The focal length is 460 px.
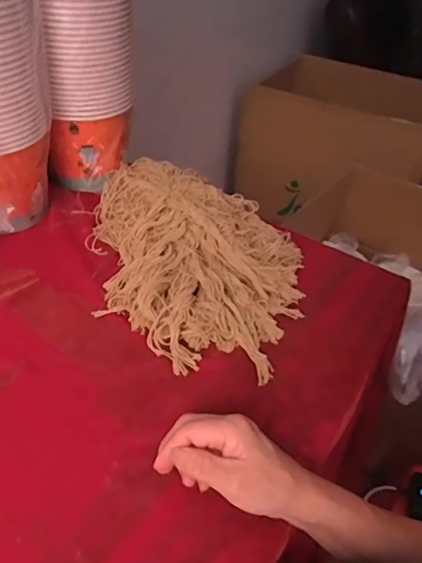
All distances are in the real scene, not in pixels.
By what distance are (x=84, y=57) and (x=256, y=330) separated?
0.429 metres

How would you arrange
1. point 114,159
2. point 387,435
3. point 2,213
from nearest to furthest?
point 2,213 < point 114,159 < point 387,435

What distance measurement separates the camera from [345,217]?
131.6 cm

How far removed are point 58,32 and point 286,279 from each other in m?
0.437

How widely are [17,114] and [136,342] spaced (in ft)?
1.050

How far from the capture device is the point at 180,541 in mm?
389

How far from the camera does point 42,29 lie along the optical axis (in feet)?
1.852

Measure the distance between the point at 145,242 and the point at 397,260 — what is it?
2.707ft

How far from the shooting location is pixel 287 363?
0.528 metres

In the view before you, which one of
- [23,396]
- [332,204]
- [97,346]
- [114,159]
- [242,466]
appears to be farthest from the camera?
[332,204]

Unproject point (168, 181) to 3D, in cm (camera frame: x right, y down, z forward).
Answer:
(-6.2, -14.6, 66.9)

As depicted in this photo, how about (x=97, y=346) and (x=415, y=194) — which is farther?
(x=415, y=194)

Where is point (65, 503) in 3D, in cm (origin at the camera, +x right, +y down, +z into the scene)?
(-12.8, 19.5, 39.9)

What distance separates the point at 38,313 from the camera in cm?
55.2

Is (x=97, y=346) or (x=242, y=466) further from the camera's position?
(x=97, y=346)

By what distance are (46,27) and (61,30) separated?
0.019 meters

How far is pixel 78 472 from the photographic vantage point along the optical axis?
42.2 cm

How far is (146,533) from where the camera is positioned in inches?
15.32

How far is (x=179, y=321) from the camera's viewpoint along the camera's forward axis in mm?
524

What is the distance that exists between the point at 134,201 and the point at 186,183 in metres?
0.080

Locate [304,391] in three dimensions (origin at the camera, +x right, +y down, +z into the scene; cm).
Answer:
(10.2, 12.0, 50.6)

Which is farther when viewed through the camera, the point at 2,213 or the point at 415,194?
the point at 415,194

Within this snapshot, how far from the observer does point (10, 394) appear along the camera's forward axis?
47.0cm
